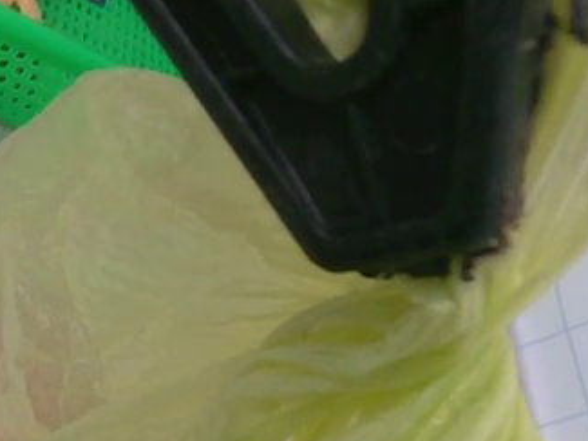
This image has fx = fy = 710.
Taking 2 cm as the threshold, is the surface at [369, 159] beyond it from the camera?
Yes.
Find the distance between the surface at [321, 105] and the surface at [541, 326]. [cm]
67.6 cm.
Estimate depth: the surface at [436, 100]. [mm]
48 mm.
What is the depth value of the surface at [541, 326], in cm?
67.7 cm.
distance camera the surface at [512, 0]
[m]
0.044 m.
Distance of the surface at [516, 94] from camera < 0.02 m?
No.
